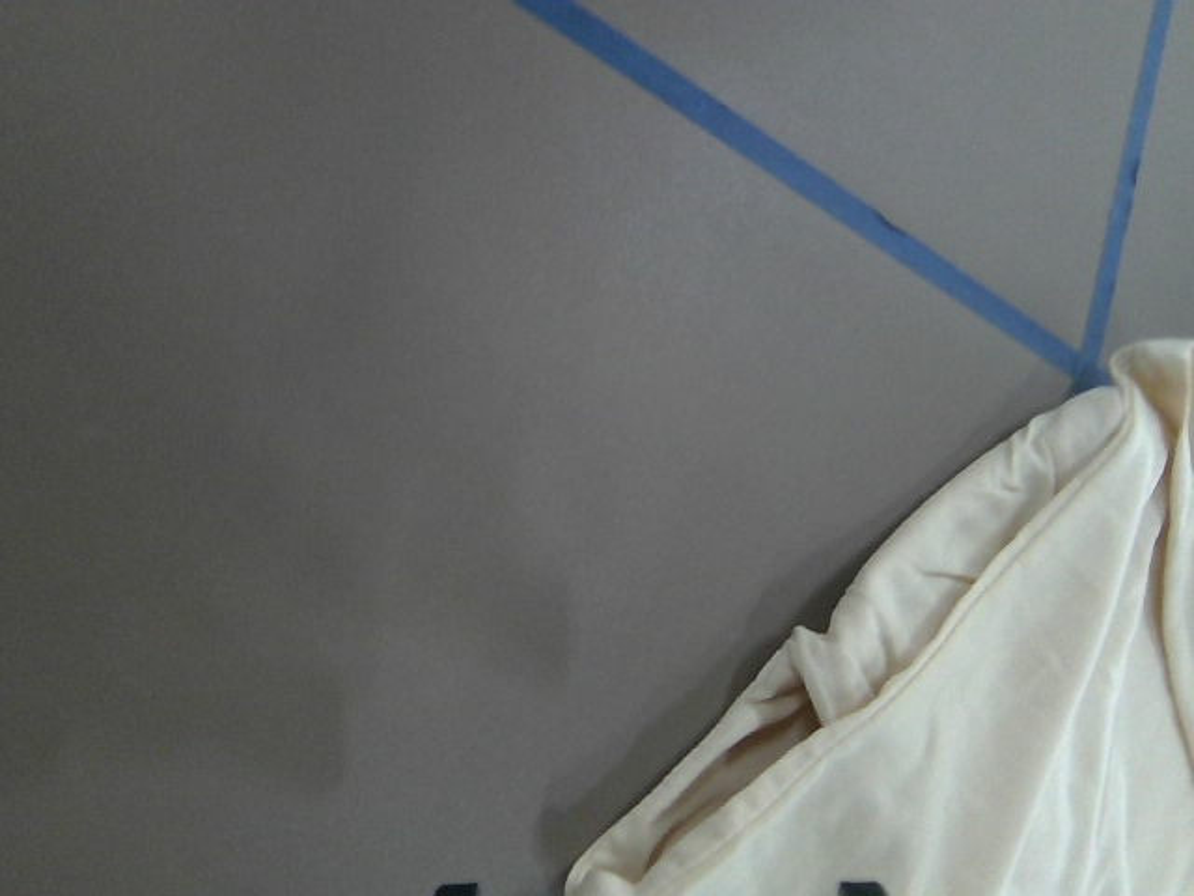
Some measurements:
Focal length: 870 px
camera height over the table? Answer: 189 mm
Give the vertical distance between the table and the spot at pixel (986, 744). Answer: 16 mm
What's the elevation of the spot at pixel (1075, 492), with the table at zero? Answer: 17 mm
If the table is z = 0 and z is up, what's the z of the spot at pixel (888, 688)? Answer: 16 mm
